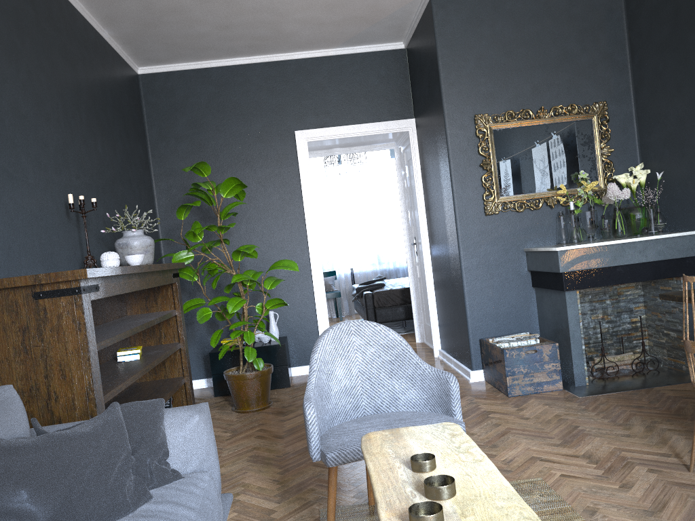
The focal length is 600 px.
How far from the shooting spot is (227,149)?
5597 millimetres

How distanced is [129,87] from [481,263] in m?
3.33

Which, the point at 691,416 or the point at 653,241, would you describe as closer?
the point at 691,416

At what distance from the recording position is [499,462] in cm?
294

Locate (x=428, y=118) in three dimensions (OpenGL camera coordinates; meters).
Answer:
(0.69, 1.29, -5.11)

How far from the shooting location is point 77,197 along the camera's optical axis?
366 cm

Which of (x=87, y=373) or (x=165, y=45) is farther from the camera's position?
(x=165, y=45)

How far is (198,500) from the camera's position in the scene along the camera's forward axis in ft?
6.37

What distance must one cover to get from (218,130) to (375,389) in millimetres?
3730

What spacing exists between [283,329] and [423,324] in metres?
1.73

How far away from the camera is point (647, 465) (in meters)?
2.70

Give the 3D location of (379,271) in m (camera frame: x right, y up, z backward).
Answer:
(0.54, -0.03, -10.30)

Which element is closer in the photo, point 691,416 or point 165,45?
point 691,416

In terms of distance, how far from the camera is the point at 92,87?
165 inches

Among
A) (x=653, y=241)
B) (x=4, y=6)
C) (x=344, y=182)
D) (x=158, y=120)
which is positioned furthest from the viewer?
(x=344, y=182)

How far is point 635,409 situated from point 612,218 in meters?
1.51

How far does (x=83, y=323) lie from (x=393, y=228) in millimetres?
8089

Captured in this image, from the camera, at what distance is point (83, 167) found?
382 centimetres

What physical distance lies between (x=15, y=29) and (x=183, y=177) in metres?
2.53

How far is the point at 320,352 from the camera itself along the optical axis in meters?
2.49

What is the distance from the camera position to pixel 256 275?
460 centimetres

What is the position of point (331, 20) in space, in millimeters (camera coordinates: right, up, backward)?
(-131, 2043, -4928)

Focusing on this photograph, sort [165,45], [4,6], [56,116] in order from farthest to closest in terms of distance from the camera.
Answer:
1. [165,45]
2. [56,116]
3. [4,6]
